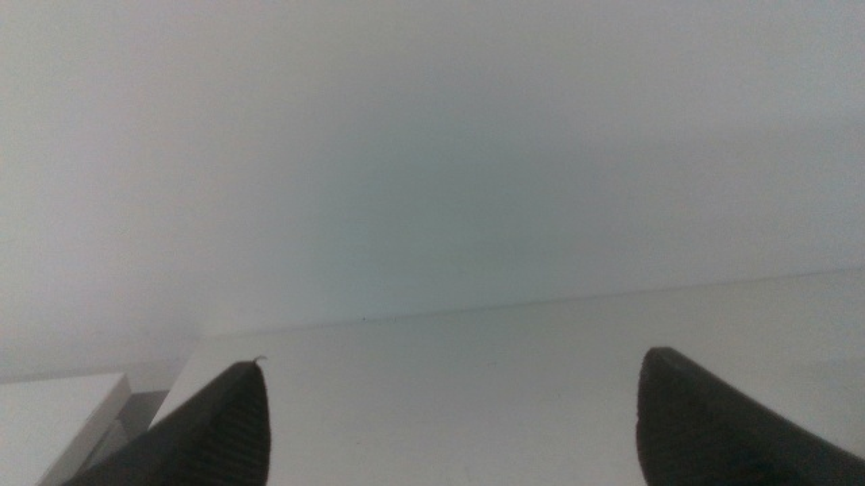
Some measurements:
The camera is 298 mm above the table.
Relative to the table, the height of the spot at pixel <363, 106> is 224 mm.
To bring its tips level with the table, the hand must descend 227 mm.
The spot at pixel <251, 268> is 71 mm above the table.
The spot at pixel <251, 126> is 214 mm above the table.
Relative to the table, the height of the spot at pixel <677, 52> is 247 mm.
